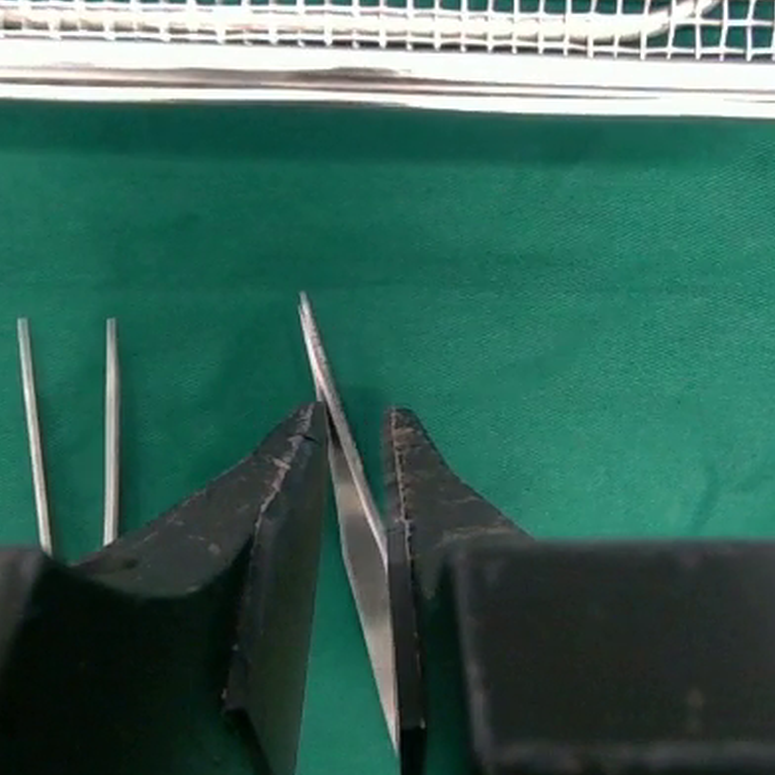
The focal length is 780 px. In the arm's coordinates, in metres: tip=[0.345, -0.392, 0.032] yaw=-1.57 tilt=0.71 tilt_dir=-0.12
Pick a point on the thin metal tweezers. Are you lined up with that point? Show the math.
Thin metal tweezers: pixel (362, 532)
Where the gripper would land if lowered vertically: (348, 403)
Error right in the image ≈ 0.002 m
Error up in the image ≈ -0.030 m
Image right, in the arm's axes = (cos(yaw), sin(yaw)) = (cos(-1.57), sin(-1.57)) = (0.001, -1.000)
Image up, in the arm's axes = (-sin(yaw), cos(yaw)) = (1.000, 0.001)
Move = error right × image right + error up × image up = 0.002 × (0.001, -1.000) + (-0.030) × (1.000, 0.001) = (-0.030, -0.002) m
Goal = tip + move = (0.345, -0.392) + (-0.030, -0.002) = (0.315, -0.394) m
Distance to move = √((-0.030)² + (-0.002)²) = 0.030 m
Lined up (within 0.02 m)? 0.030 ≥ 0.02, so no
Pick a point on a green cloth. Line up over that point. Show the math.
Green cloth: pixel (653, 329)
Where the gripper would land if lowered vertically: (348, 403)
Error right in the image ≈ 0.064 m
Error up in the image ≈ 0.015 m
Image right, in the arm's axes = (cos(yaw), sin(yaw)) = (cos(-1.57), sin(-1.57)) = (0.001, -1.000)
Image up, in the arm's axes = (-sin(yaw), cos(yaw)) = (1.000, 0.001)
Move = error right × image right + error up × image up = 0.064 × (0.001, -1.000) + 0.015 × (1.000, 0.001) = (0.015, -0.064) m
Goal = tip + move = (0.345, -0.392) + (0.015, -0.064) = (0.360, -0.456) m
Distance to move = √(0.015² + (-0.064)²) = 0.066 m
Lined up before the move (within 0.02 m)? 0.066 ≥ 0.02, so no
